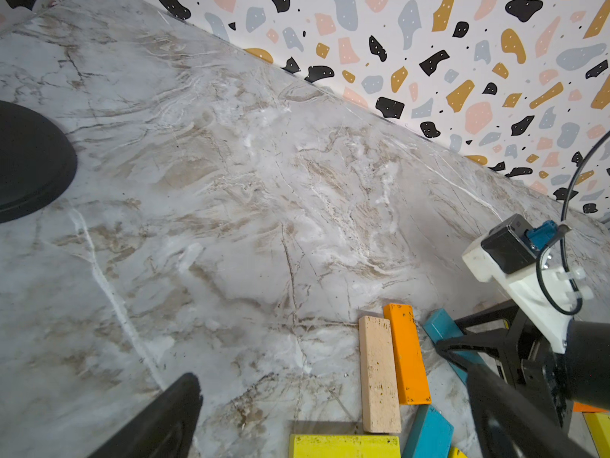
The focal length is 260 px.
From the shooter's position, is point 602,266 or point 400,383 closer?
point 400,383

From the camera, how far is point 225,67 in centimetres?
40.3

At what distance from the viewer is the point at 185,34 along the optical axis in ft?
1.346

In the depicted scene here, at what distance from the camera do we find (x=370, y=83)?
48.0 cm

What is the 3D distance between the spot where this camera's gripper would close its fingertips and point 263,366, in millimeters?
137

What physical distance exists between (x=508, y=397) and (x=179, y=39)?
20.04 inches

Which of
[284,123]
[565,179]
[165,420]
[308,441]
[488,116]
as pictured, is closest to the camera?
[165,420]

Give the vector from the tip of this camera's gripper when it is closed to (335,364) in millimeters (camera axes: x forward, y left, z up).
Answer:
(137, -21, -62)

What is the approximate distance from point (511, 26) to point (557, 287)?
1.349 ft

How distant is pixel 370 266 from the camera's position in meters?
0.297

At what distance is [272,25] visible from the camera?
0.439 meters

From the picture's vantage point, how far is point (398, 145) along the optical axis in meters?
0.451

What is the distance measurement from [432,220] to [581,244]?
40.2 centimetres

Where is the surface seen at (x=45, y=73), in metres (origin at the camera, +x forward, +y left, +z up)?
(0.296, 0.268, 0.151)

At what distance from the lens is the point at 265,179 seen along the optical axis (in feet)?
1.033

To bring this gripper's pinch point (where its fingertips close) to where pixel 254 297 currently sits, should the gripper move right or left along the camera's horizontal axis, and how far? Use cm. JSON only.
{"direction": "left", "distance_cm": 5.3}

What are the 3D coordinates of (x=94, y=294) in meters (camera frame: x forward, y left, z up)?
(0.206, 0.158, -0.047)

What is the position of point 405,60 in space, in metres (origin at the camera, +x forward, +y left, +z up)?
(0.443, -0.176, 0.273)

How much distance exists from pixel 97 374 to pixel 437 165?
0.515 meters

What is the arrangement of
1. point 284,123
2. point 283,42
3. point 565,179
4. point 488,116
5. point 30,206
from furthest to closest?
1. point 565,179
2. point 488,116
3. point 283,42
4. point 284,123
5. point 30,206

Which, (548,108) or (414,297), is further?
(548,108)

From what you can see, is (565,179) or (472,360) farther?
(565,179)

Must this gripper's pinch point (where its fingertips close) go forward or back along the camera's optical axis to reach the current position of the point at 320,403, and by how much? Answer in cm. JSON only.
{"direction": "forward", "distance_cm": 11.7}

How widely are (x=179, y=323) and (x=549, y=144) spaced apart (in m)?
0.716

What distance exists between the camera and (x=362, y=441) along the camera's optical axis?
7.57 inches

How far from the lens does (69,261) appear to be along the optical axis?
213 millimetres

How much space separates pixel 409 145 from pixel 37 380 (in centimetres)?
51.8
